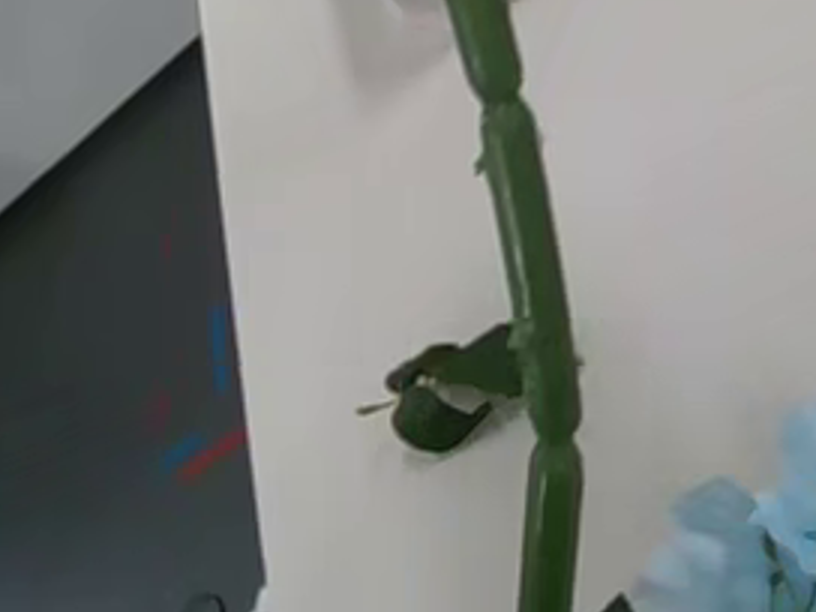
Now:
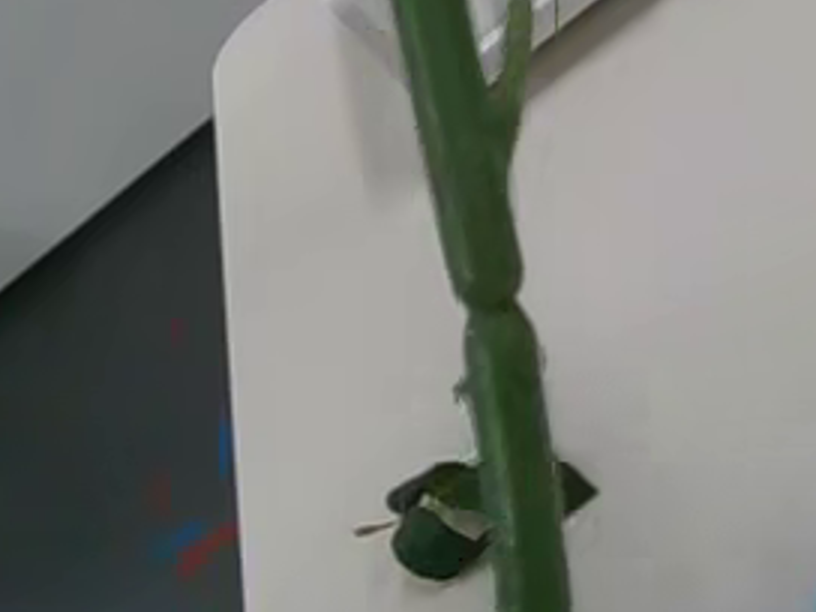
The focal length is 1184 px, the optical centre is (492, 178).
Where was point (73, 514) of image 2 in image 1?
[77, 432]
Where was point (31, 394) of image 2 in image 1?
[29, 318]
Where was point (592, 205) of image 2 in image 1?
[572, 100]
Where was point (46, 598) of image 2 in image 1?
[56, 513]
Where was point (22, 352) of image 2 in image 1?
[18, 278]
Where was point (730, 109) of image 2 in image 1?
[702, 3]
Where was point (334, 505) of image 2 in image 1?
[336, 391]
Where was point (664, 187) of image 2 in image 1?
[640, 80]
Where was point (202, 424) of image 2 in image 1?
[200, 340]
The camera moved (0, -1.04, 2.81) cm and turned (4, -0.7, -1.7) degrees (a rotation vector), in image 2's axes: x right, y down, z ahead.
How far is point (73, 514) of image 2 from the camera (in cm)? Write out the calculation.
Match in image 1: (77, 432)
Lens distortion: small
Corrected for the turn = (77, 432) rotated by (-4, 0.7, 1.7) degrees = (77, 506)
Parallax in y = 506 − 514 = -8 px, too small to triangulate
Depth by eye ≈ 221.3 cm
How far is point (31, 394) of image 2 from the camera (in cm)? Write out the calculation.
Match in image 1: (29, 318)
Lens distortion: small
Corrected for the turn = (29, 318) rotated by (-4, 0.7, 1.7) degrees = (36, 388)
Parallax in y = 388 − 394 = -6 px, too small to triangulate
Depth by eye ≈ 261.4 cm
